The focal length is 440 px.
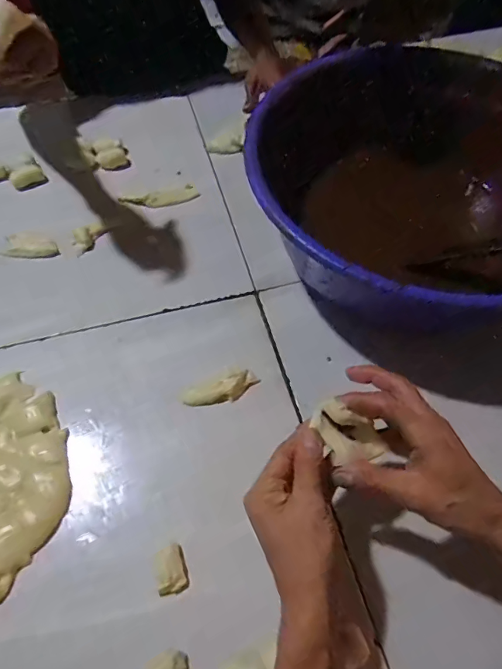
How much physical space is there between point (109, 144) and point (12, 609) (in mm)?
622

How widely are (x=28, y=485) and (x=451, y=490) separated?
1.286 feet

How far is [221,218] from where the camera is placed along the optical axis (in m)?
0.654

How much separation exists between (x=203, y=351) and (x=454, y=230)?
415 millimetres

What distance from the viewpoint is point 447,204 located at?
65.5 cm

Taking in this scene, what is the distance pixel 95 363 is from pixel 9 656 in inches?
11.32

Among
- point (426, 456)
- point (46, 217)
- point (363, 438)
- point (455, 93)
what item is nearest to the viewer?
point (426, 456)

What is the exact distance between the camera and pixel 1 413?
1.606ft

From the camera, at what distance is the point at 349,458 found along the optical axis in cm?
36.8

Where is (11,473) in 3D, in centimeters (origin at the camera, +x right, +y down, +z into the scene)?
(-24.3, 14.2, 45.1)

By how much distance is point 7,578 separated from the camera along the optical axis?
409 mm

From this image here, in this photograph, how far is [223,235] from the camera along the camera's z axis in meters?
0.637

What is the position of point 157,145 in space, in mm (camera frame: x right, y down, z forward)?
(-155, -314, 738)

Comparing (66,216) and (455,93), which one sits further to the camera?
(66,216)

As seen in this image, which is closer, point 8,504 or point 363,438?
point 363,438

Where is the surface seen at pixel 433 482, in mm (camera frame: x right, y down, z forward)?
(135, 109, 328)

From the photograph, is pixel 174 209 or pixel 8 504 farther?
pixel 174 209

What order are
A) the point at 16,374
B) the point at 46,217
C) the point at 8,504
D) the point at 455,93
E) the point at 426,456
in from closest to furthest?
the point at 426,456
the point at 8,504
the point at 16,374
the point at 455,93
the point at 46,217

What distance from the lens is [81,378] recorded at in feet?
1.711

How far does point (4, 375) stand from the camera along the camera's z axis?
20.39 inches

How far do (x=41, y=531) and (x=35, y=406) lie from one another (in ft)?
0.434

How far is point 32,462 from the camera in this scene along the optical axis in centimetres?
45.9

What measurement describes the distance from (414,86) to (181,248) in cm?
40.1
